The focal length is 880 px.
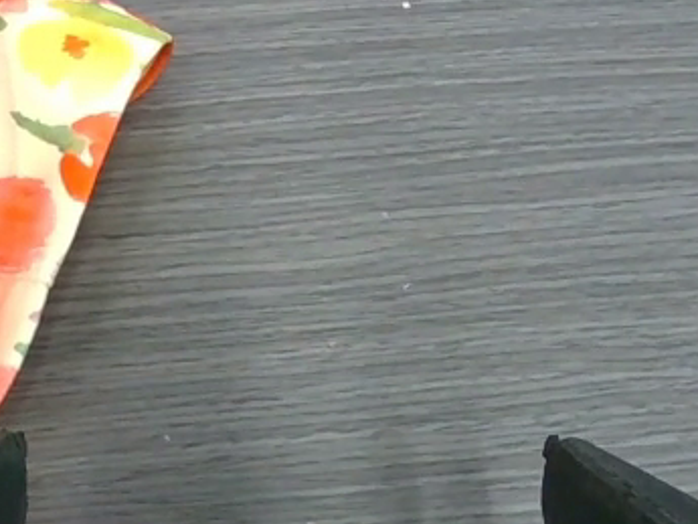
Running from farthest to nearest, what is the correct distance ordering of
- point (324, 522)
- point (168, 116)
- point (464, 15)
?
point (464, 15) > point (168, 116) > point (324, 522)

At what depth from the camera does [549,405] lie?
7.71 inches

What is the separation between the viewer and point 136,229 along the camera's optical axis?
8.16 inches

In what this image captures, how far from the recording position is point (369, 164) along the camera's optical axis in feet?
0.724

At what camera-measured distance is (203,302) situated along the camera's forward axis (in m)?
0.200

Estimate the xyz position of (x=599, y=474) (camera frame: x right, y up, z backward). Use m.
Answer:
(0.035, -0.030, -0.124)

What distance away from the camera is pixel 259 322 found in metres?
0.199

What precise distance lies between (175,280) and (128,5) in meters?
0.082

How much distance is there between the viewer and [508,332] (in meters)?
0.203

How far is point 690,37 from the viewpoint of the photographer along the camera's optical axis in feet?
0.812

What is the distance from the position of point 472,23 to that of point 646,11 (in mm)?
49

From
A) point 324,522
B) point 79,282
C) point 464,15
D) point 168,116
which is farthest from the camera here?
point 464,15

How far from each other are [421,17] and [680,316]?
103mm

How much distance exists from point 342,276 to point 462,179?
4.0cm

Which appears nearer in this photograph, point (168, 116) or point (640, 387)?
point (640, 387)

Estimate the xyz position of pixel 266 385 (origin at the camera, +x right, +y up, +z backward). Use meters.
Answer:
(-0.019, -0.028, -0.193)

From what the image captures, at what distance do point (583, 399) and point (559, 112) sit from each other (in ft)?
0.254

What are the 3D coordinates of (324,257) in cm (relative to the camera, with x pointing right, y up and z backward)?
(-0.6, 0.1, -20.8)

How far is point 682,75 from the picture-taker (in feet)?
0.791

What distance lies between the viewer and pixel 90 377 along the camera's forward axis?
19.0cm

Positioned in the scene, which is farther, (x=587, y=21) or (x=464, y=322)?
(x=587, y=21)

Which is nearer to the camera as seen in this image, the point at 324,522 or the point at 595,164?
the point at 324,522

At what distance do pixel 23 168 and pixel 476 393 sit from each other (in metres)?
0.110
